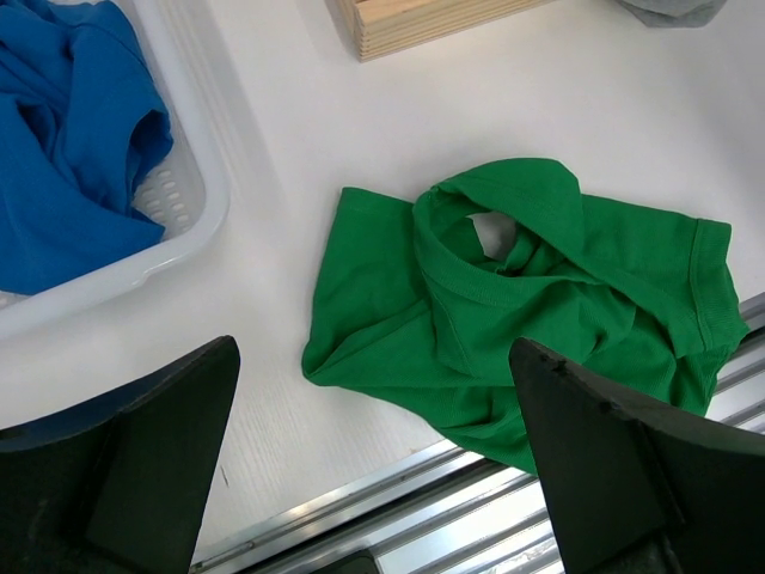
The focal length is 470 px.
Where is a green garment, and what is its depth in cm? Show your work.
Location: (619, 286)
Edge pixels: (329, 239), (715, 380)
Span in pixels = √((715 - 329)² + (380 - 239)²) = 411 px
Real span ≈ 31.9 cm
Depth = focal length · real span / span in pixels = 470 · 31.9 / 411 = 36.5 cm
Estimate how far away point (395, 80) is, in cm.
38.6
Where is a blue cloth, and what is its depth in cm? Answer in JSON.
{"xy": [84, 113], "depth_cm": 29.7}
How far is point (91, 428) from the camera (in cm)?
7.6
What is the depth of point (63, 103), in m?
0.310
